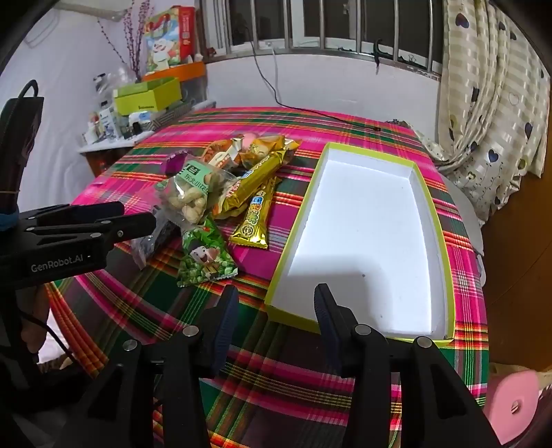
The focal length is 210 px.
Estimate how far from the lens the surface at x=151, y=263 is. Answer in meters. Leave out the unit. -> 0.208
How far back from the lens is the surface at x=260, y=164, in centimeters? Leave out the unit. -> 24.4
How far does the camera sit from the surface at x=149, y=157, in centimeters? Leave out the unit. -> 40.6
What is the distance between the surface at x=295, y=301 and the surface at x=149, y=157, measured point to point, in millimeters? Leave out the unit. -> 450
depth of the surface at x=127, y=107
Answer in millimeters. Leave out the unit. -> 578
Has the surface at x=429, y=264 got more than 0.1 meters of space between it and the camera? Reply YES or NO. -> YES
